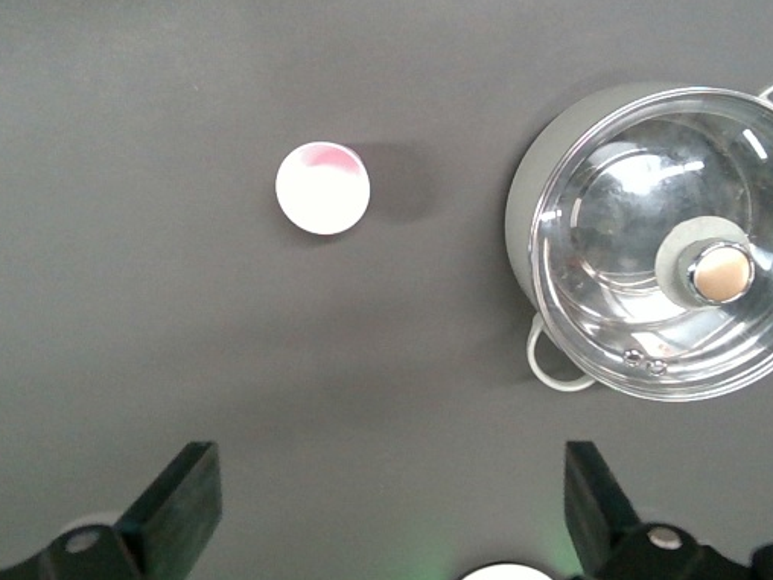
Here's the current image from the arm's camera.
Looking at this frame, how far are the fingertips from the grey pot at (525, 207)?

approx. 0.348 metres

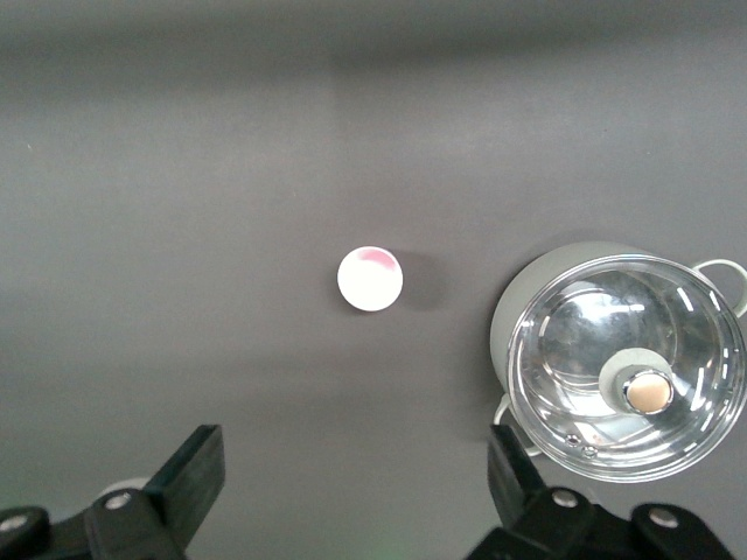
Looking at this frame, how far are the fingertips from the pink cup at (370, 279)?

approx. 0.441 metres

